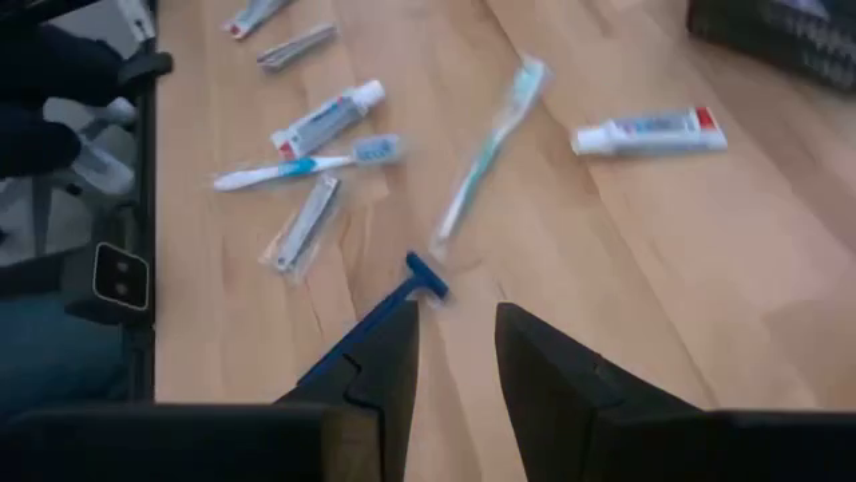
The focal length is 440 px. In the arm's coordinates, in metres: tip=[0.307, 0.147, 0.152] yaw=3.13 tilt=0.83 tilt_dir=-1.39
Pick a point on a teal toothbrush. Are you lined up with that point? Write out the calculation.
Teal toothbrush: pixel (488, 141)
Spot straight below the gripper: (499, 395)
Error right in the picture ≈ 0.005 m, ignoring height (the point only appears left of the landing spot because of the viewpoint)
Error up in the picture ≈ 0.183 m
Picture right, in the arm's axes = (cos(yaw), sin(yaw)) = (cos(3.13), sin(3.13)) = (-1.000, 0.012)
Picture up, in the arm's axes = (-sin(yaw), cos(yaw)) = (-0.012, -1.000)
Move = error right × picture right + error up × picture up = 0.005 × (-1.000, 0.012) + 0.183 × (-0.012, -1.000) = (-0.007, -0.183) m
Goal = tip + move = (0.307, 0.147) + (-0.007, -0.183) = (0.300, -0.036) m
Distance to move = √((-0.007)² + (-0.183)²) = 0.183 m
Lined up (within 0.02 m)? 0.183 ≥ 0.02, so no
